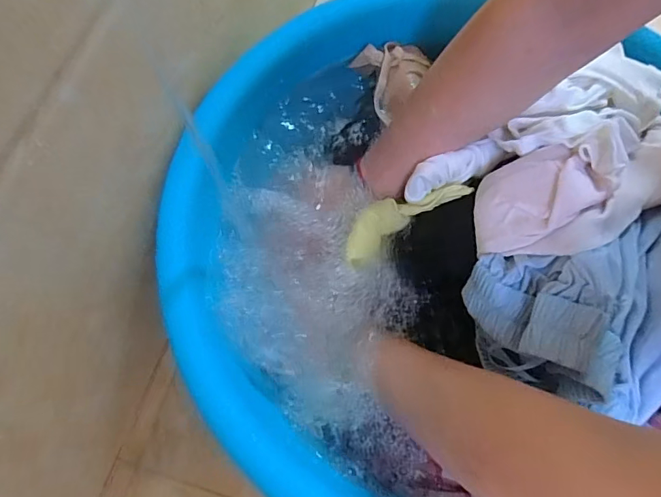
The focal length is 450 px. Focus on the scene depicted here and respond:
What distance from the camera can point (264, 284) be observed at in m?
0.373

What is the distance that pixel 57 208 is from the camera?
27.2cm

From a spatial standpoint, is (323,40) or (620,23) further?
(323,40)

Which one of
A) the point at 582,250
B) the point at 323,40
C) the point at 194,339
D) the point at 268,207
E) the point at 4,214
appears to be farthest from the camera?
the point at 323,40

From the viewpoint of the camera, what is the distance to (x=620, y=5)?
0.818 feet

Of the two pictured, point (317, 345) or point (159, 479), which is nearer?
point (317, 345)

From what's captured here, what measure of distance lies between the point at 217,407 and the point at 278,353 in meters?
0.060

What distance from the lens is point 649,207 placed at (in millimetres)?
325

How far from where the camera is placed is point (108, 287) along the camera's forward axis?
34.5 centimetres

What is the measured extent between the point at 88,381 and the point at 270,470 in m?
0.165

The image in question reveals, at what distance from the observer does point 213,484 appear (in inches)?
17.19

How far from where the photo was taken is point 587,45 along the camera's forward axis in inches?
10.87

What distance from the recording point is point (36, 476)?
32.6 centimetres

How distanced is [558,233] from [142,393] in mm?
400

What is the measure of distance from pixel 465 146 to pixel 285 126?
0.171 metres

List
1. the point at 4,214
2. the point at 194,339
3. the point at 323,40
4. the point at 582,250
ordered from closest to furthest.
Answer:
the point at 4,214, the point at 582,250, the point at 194,339, the point at 323,40

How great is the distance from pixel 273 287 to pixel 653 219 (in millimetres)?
289

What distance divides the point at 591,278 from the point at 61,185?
0.332m

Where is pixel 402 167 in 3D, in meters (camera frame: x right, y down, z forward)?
(0.062, -0.070, 0.389)

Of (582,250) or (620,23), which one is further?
(582,250)

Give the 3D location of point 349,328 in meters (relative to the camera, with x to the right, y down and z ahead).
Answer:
(0.015, 0.064, 0.358)

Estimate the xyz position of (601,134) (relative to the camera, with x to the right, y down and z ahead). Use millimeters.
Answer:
(192, -80, 318)

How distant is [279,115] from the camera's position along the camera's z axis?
0.436 metres
